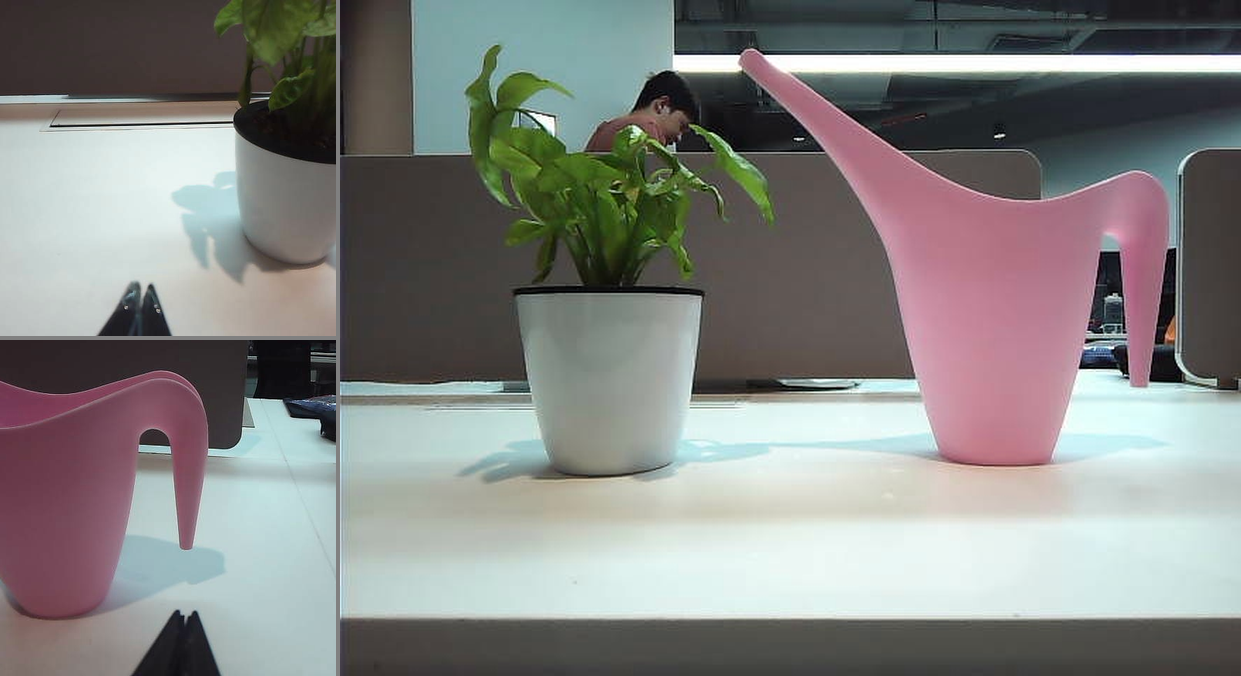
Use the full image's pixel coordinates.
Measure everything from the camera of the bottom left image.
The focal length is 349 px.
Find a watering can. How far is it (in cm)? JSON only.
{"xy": [62, 514], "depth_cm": 24.9}
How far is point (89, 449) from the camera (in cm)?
22.7
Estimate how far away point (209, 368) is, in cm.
65.6
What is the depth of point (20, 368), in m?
0.66
